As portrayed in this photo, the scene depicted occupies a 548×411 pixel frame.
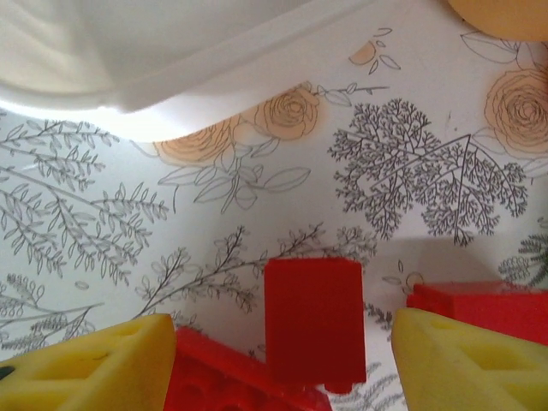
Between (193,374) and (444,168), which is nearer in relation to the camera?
(193,374)

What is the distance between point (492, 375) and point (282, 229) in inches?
3.59

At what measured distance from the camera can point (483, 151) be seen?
0.470 feet

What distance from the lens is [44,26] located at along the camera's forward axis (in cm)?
14.0

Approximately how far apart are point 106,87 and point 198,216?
0.069 m

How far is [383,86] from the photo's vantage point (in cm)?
14.6

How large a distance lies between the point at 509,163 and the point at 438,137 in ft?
0.106

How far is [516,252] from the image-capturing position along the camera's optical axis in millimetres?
139

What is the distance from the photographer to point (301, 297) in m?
0.106

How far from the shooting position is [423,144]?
0.144 metres

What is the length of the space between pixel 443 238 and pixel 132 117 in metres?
0.126

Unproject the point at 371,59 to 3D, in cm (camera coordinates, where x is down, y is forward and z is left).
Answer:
(-6.5, 14.7, -4.2)

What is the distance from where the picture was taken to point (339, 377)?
10.4 centimetres

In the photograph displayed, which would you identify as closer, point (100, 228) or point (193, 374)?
point (193, 374)

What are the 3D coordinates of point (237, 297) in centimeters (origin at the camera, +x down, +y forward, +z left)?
(3.8, 13.7, 1.6)

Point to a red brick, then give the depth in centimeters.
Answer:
(314,320), 10.6 centimeters

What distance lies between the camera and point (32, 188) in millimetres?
142

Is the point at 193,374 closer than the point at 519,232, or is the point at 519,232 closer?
the point at 193,374
